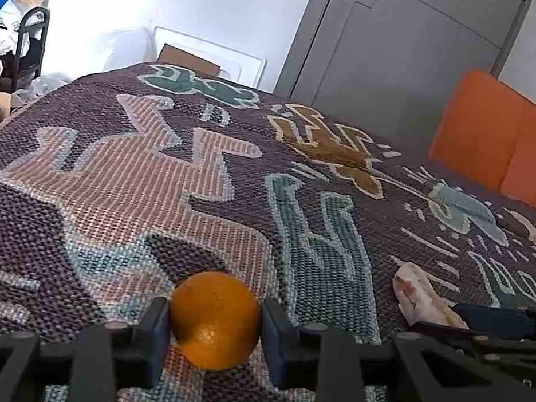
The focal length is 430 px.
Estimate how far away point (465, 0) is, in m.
1.356
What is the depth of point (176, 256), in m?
0.206
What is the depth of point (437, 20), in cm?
142.4
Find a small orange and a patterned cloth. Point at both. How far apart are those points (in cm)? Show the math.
Small orange: at (215, 314), depth ≈ 12.9 cm
Patterned cloth: at (131, 182), depth ≈ 24.7 cm
Offset across the image ≈ 6.9 cm
Depth offset = 24.7 - 12.9 = 11.8 cm
Distance = sqrt(offset across the image^2 + depth offset^2) = sqrt(6.9^2 + 11.8^2) = 13.7 cm
